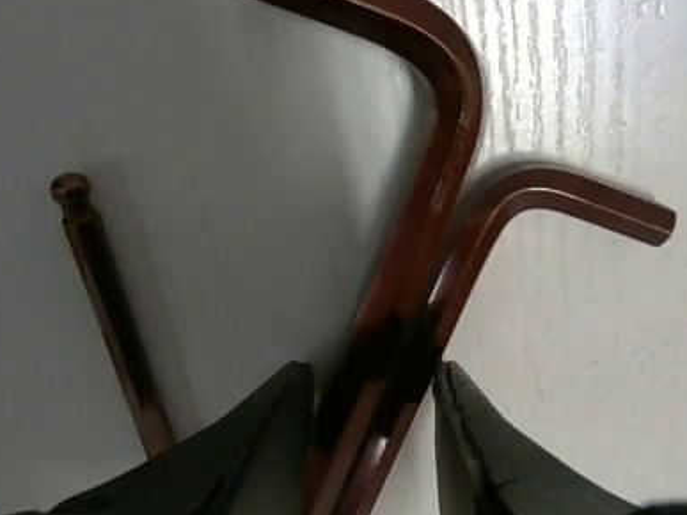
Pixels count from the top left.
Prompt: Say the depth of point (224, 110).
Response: 12.5 cm

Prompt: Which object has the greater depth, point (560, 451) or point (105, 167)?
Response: point (560, 451)

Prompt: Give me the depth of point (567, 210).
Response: 13.4 cm

